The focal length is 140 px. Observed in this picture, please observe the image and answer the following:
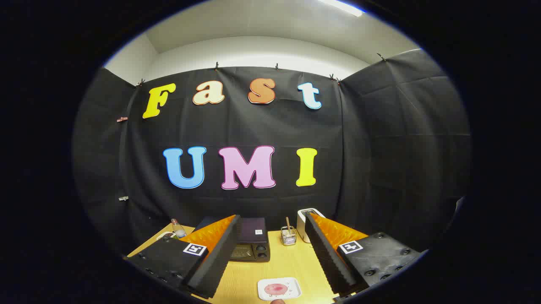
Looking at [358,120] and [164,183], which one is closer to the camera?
[164,183]

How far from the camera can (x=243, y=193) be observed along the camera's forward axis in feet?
2.651

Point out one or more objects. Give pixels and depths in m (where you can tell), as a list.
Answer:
- dark boxy toaster oven (252, 245): 0.437 m
- clear bottle (178, 228)
- light wooden desk (291, 264)
- white square plate (279, 288)
- small wire holder (289, 235)

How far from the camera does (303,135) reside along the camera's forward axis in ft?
2.989

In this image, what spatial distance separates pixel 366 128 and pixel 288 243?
1065 mm

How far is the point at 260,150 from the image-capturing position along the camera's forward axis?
841 millimetres

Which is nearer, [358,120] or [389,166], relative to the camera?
[389,166]

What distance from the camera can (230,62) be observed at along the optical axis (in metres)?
0.875

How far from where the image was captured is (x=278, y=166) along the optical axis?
2.823 feet

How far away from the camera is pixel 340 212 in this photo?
944 mm

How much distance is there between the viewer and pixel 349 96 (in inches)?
38.24

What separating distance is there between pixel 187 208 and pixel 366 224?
134.7cm

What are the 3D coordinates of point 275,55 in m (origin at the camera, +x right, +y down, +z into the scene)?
(0.013, -1.089, 0.971)

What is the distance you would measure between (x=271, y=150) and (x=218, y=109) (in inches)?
18.90

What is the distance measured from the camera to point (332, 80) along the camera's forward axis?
1.027 meters

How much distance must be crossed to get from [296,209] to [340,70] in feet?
5.359

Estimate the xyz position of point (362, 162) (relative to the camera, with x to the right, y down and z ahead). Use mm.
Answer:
(670, 75, 886)
